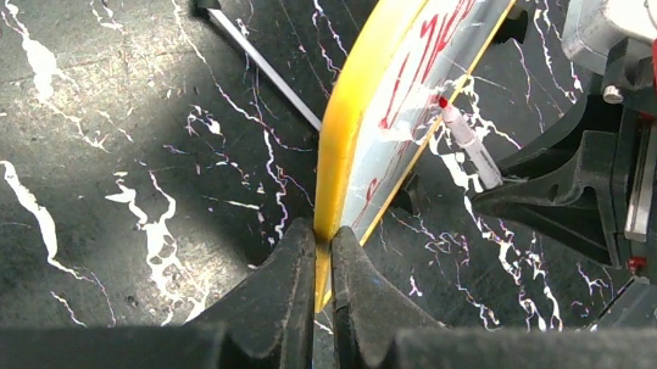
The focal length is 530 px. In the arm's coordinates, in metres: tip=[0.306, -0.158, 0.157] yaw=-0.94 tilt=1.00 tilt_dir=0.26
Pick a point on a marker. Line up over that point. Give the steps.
Marker: at (493, 182)
Going straight down, the gripper lands at: (193, 208)
Error right in the picture ≈ 0.141 m
Error up in the picture ≈ 0.013 m
Picture right, in the arm's axes = (cos(yaw), sin(yaw)) = (cos(-0.94), sin(-0.94)) = (0.590, -0.808)
Picture up, in the arm's axes = (-sin(yaw), cos(yaw)) = (0.808, 0.590)
Move = error right × picture right + error up × picture up = 0.141 × (0.590, -0.808) + 0.013 × (0.808, 0.590) = (0.094, -0.106) m
Goal = tip + move = (0.306, -0.158) + (0.094, -0.106) = (0.400, -0.264) m
Distance to move = √(0.094² + (-0.106)²) = 0.142 m
Lined up to begin with (within 0.02 m)? 0.142 ≥ 0.02, so no
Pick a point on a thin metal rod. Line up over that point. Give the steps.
Thin metal rod: at (216, 14)
Going straight down, the gripper lands at: (193, 208)
Error right in the picture ≈ 0.011 m
Error up in the picture ≈ 0.101 m
Picture right, in the arm's axes = (cos(yaw), sin(yaw)) = (cos(-0.94), sin(-0.94)) = (0.590, -0.808)
Picture up, in the arm's axes = (-sin(yaw), cos(yaw)) = (0.808, 0.590)
Move = error right × picture right + error up × picture up = 0.011 × (0.590, -0.808) + 0.101 × (0.808, 0.590) = (0.088, 0.051) m
Goal = tip + move = (0.306, -0.158) + (0.088, 0.051) = (0.394, -0.107) m
Distance to move = √(0.088² + 0.051²) = 0.102 m
Lined up to begin with (within 0.02 m)? 0.102 ≥ 0.02, so no
